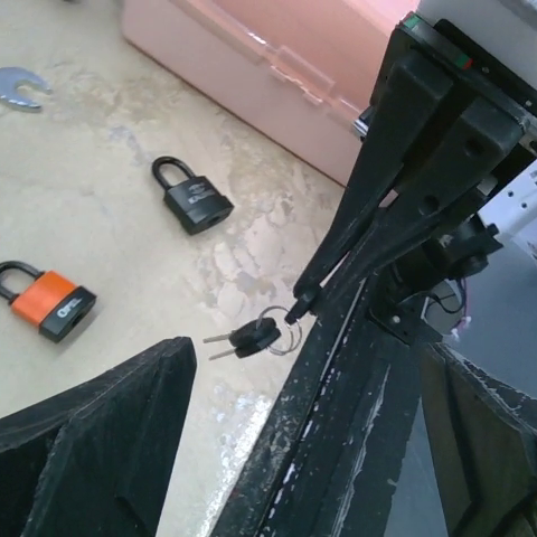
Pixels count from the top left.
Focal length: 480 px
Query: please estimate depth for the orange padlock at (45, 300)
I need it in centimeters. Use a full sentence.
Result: From the lens, the orange padlock at (45, 300) is about 36.3cm away.
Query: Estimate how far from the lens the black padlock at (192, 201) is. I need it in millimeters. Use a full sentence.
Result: From where the picture was taken, the black padlock at (192, 201) is about 479mm away.
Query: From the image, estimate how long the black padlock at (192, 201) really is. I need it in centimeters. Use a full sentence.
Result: In the real world, the longest dimension of the black padlock at (192, 201) is about 9.3cm.
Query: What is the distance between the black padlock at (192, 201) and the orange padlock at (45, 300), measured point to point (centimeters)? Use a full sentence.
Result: In the real scene, the black padlock at (192, 201) and the orange padlock at (45, 300) are separated by 16.8cm, point to point.
